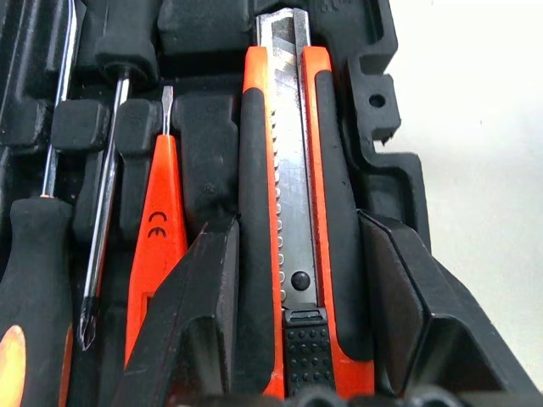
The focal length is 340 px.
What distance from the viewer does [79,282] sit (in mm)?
108

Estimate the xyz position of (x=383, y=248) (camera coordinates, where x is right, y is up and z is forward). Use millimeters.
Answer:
(28, -11, 84)

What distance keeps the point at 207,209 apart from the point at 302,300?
0.039 m

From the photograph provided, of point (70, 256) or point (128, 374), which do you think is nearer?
point (128, 374)

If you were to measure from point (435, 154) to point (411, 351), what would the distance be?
3.24 inches

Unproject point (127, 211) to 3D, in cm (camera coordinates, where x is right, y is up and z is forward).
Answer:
(-4.5, -0.2, 10.6)

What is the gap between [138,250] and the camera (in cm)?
9.8

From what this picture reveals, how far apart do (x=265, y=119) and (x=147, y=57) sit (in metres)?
0.050

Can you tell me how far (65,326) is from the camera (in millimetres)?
100

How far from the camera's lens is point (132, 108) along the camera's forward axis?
4.45 inches

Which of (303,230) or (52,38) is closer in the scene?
(303,230)

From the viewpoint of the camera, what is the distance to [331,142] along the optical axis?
104mm

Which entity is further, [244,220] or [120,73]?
[120,73]

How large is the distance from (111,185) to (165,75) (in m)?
0.051

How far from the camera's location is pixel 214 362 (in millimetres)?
65

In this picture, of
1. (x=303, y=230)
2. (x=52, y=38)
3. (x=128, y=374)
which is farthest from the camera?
(x=52, y=38)

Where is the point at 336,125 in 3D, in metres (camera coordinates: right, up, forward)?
(0.021, 0.025, 0.105)

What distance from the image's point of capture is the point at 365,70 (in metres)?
0.111

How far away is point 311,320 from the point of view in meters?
0.090

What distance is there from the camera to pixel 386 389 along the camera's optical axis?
82 mm

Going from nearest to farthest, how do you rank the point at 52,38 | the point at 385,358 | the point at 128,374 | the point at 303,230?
the point at 128,374, the point at 385,358, the point at 303,230, the point at 52,38

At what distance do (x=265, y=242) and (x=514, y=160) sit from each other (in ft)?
0.324

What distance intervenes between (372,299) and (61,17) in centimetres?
15.3
